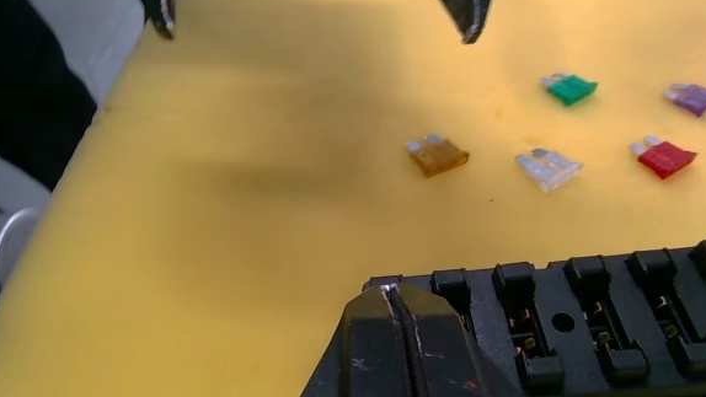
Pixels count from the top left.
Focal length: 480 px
<question>How wide is the blue blade fuse at pixel column 543, row 165 where the fingers would close on it? (Unit: cm) Answer in a sentence.</question>
<answer>The real-world width of the blue blade fuse at pixel column 543, row 165 is close to 1.8 cm.</answer>
<question>I want to know how far the blue blade fuse at pixel column 543, row 165 is from the camera. (Unit: cm) Answer in a sentence.</question>
<answer>The blue blade fuse at pixel column 543, row 165 sits 18.2 cm from the camera.</answer>
<question>What's the as-the-crow-flies distance from the blue blade fuse at pixel column 543, row 165 to the small amber fuse at pixel column 434, row 153? (Unit: cm) Answer in a sentence.</question>
<answer>A string stretched from the blue blade fuse at pixel column 543, row 165 to the small amber fuse at pixel column 434, row 153 would measure 4.2 cm.</answer>
<question>Range to the small amber fuse at pixel column 434, row 153? (Unit: cm) Answer in a sentence.</question>
<answer>The camera is separated from the small amber fuse at pixel column 434, row 153 by 18.0 cm.</answer>
